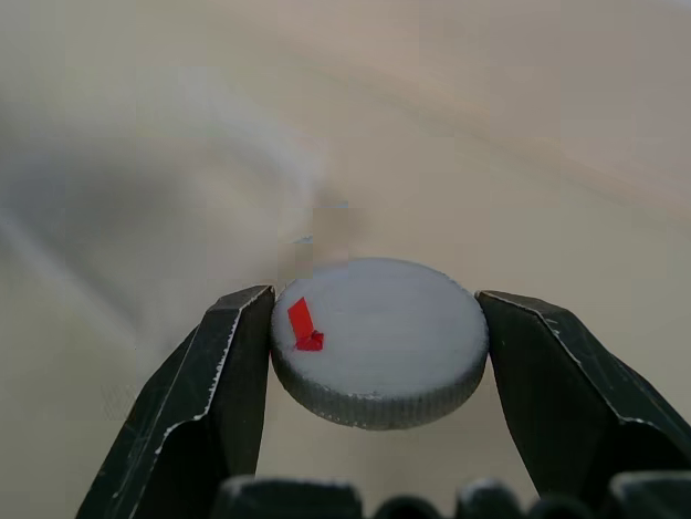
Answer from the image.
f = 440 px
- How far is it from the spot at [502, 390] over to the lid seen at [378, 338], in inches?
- 1.1 in.
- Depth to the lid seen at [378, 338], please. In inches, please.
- 3.4 in.
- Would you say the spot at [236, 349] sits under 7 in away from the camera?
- Yes.
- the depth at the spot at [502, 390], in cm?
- 8.8 cm.
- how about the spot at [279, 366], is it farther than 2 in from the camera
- Yes.
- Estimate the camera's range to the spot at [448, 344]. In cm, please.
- 8.4 cm.
